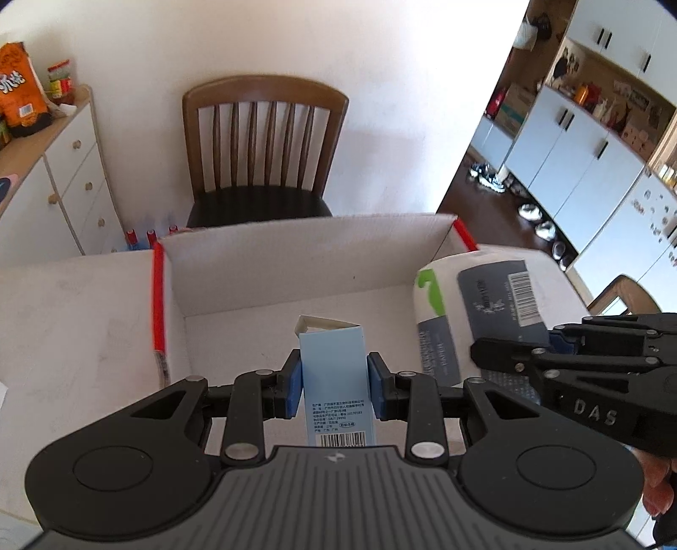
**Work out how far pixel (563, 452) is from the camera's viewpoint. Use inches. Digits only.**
1.9

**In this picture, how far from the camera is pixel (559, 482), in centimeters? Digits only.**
4.0

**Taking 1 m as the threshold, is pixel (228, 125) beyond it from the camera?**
nope

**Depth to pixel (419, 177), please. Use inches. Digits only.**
46.1

